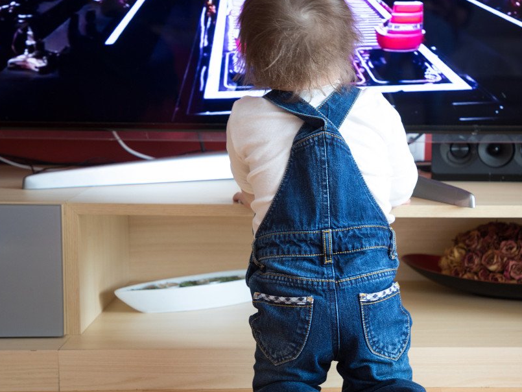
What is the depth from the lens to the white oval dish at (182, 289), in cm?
188.9
